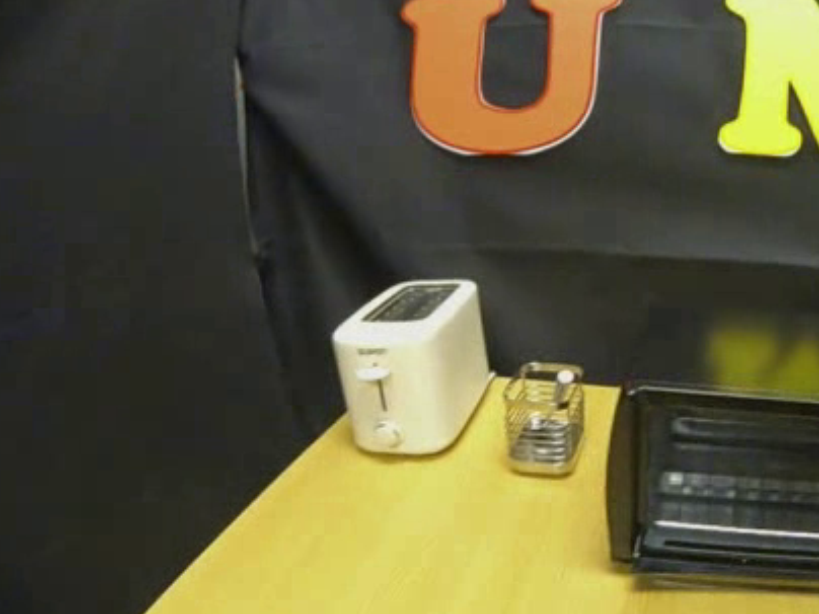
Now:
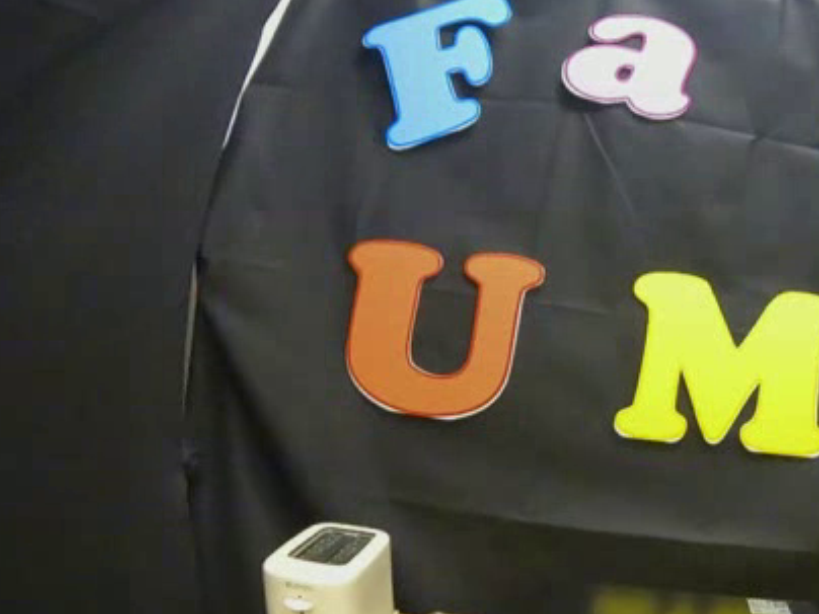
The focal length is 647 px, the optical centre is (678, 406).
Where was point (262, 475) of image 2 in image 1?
[336, 248]
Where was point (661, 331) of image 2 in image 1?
[762, 42]
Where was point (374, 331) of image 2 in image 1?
[438, 78]
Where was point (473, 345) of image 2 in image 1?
[550, 74]
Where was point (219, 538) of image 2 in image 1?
[299, 325]
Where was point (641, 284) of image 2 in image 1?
out of view
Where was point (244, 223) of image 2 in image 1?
[279, 9]
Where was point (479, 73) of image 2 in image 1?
out of view
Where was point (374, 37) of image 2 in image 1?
out of view
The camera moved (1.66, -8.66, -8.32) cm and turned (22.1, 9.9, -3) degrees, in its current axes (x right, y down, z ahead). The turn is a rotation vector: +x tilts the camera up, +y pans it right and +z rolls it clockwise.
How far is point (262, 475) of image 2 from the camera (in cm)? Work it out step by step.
Same point in image 1: (336, 248)
Lens distortion: too large to triangulate
Depth by eye ~ 84.1 cm
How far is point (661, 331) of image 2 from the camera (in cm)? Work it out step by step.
Same point in image 1: (762, 42)
Lens distortion: too large to triangulate
Depth by eye ~ 94.9 cm
